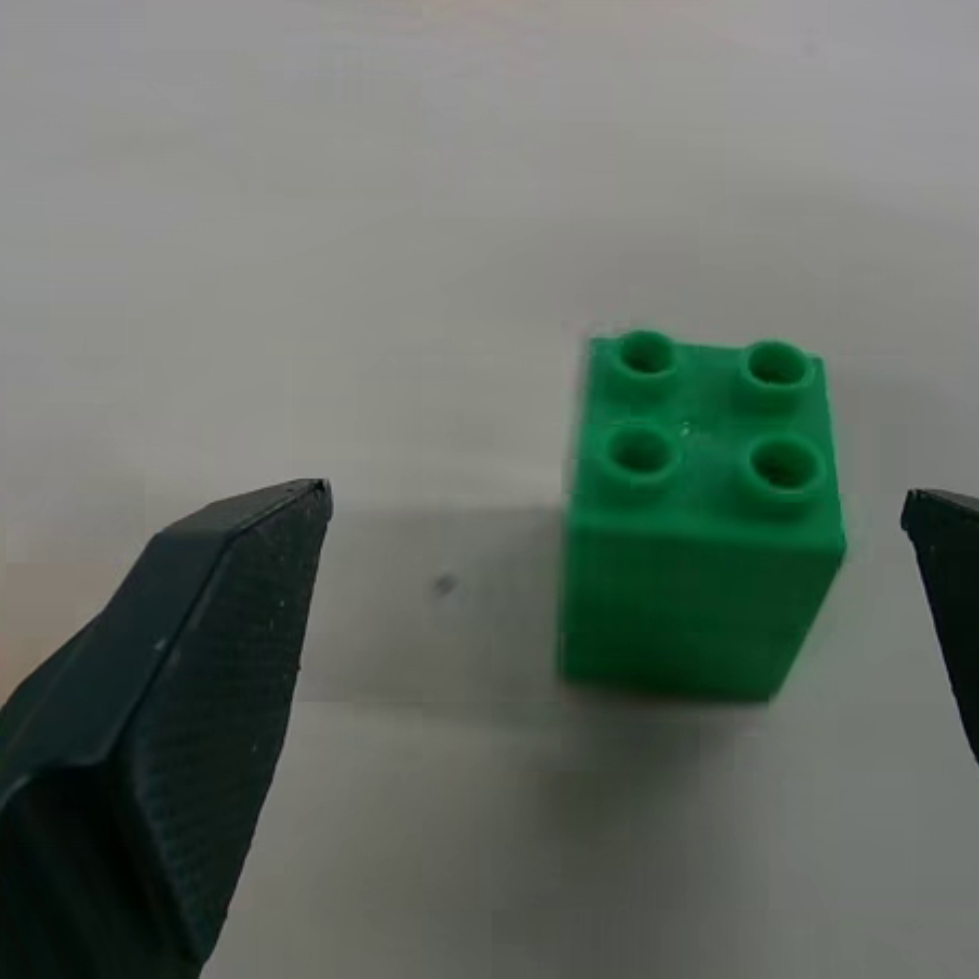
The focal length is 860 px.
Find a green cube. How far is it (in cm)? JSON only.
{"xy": [702, 512], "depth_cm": 9.9}
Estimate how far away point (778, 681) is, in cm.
11.7
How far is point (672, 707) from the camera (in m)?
0.12
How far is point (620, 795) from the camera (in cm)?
11.2
